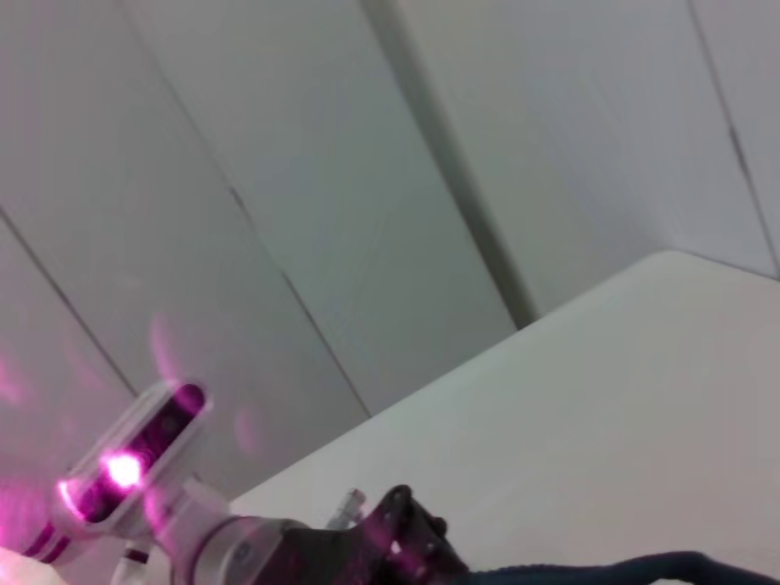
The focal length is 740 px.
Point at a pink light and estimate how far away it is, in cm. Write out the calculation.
Location: (123, 466)
Edge pixels: (109, 471), (140, 471)
Size in pixels = 140 - 109 = 31 px
True size ≈ 1.5 cm
Distance from the camera = focal length · true size / size in pixels = 740 · 1.5 / 31 = 35.8 cm
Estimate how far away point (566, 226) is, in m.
1.05
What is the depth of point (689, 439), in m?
0.56
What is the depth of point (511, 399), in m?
0.72
